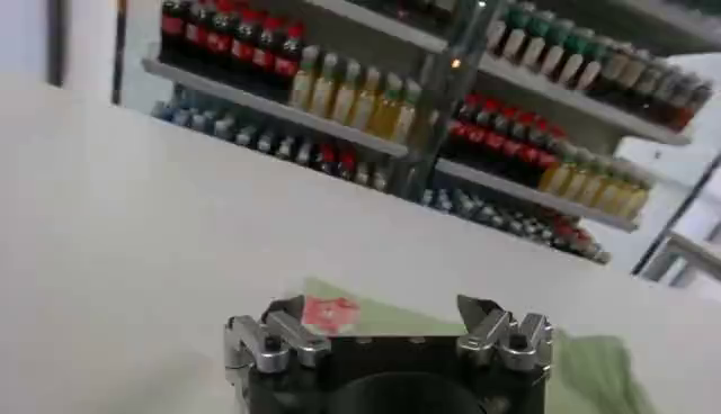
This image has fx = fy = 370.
The surface at 179,341 and the surface at 77,25 sit about 2.1 meters from each other.
Judging by eye, the surface at 278,200 is 0.5 meters from the camera.
Straight-line distance, the surface at 278,200 to the surface at 598,132: 1.7 meters.
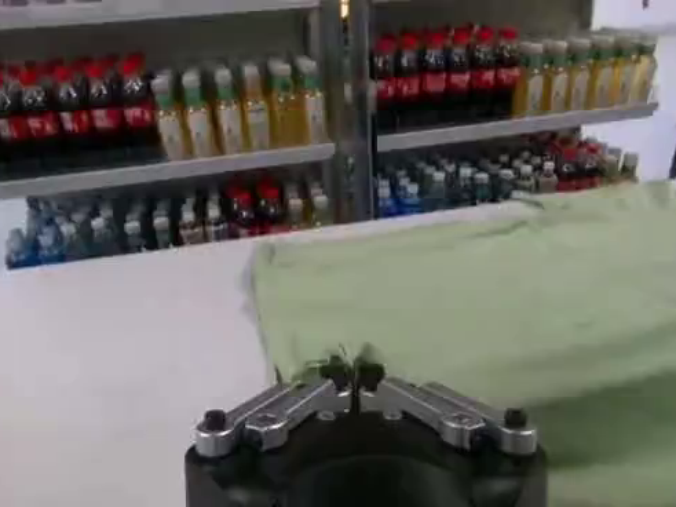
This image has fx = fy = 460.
The surface at 181,124 and the surface at 10,57 sit about 0.6 meters from each other.
Judging by eye, the surface at 10,57 is 1.2 meters from the camera.
Straight-line distance, the surface at 215,240 to the surface at 87,327: 0.9 meters.
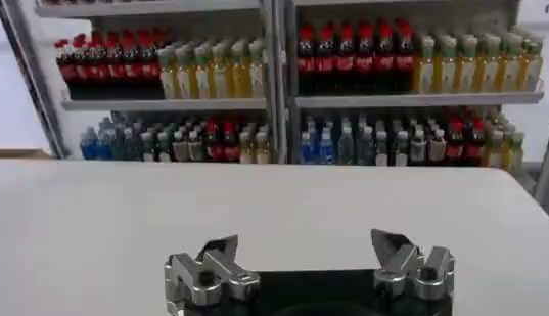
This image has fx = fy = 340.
The surface at 484,23 and the surface at 200,9 sit about 1.2 meters from each other.
Judging by eye, the surface at 372,149 is 1.3 meters from the camera.
Straight-line distance, the surface at 99,52 to the surface at 175,189: 1.1 meters.
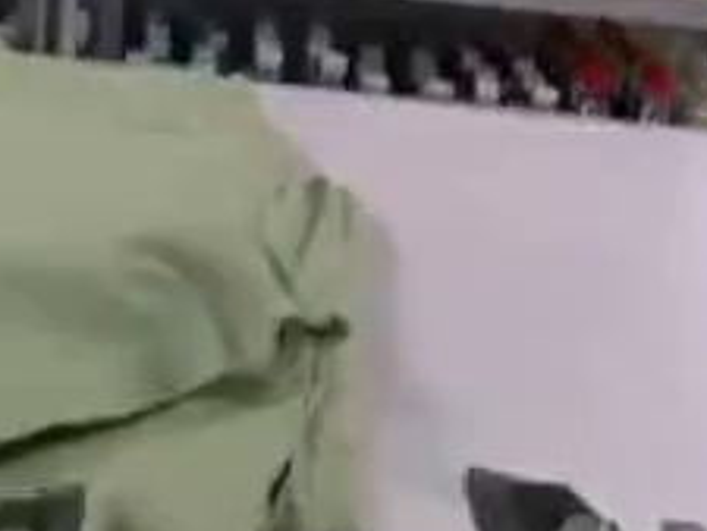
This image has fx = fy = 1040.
The surface at 570,64 and the surface at 538,234 sit about 1.0 meters from each other.
Judging by eye, the surface at 441,136 is 0.5 meters from the camera.
Straight-line distance, the surface at 296,1 to the surface at 117,158: 1.1 meters.
